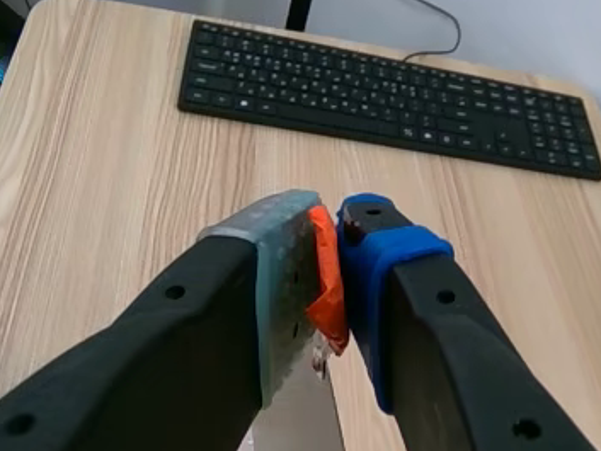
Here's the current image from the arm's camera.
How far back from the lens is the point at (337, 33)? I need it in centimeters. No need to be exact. 94 centimeters
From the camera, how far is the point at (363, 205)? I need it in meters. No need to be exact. 0.12 meters
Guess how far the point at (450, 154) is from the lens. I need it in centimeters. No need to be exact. 61 centimeters
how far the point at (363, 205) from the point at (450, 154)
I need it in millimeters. 509 millimeters
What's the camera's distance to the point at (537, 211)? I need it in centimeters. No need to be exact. 59 centimeters
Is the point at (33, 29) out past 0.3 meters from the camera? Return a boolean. true
